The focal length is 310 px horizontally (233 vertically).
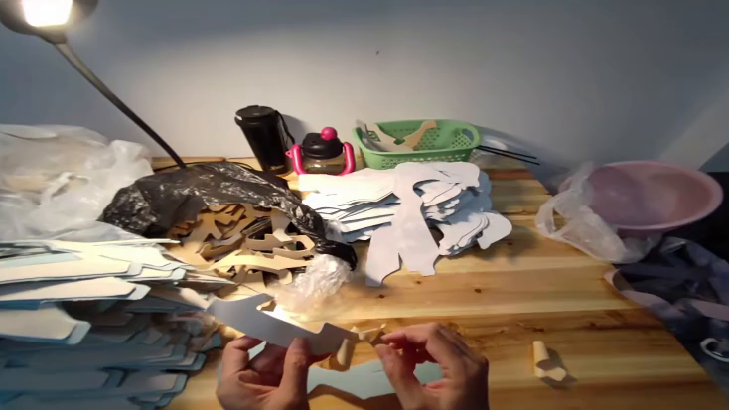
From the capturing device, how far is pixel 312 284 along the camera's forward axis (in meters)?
0.428

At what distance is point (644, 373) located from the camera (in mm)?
338

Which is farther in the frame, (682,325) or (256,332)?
(682,325)

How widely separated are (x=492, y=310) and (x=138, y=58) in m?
0.930

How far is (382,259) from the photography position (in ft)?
1.666

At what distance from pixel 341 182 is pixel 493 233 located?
30.9cm

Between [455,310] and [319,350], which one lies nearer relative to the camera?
[319,350]

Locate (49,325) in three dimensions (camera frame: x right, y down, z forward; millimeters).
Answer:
(-281, 143, 277)

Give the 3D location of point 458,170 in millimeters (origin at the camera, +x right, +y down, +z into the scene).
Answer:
(188, -90, 632)

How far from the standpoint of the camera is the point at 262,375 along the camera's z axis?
0.239m

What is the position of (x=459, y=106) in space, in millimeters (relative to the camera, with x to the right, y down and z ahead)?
(235, -316, 807)

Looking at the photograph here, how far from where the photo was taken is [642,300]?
1.343ft

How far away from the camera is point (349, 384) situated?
0.329m

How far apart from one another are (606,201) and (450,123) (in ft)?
1.575

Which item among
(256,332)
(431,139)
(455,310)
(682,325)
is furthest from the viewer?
(431,139)

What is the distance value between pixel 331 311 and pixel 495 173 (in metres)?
0.606

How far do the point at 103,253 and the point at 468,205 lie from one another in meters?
0.539

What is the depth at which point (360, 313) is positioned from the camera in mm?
430

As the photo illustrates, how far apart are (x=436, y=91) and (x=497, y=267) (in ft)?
1.844

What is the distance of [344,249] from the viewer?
437 mm

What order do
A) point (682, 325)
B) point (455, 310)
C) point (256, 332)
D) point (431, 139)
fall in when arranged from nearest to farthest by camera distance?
point (256, 332) < point (455, 310) < point (682, 325) < point (431, 139)

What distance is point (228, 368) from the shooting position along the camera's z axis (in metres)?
0.226
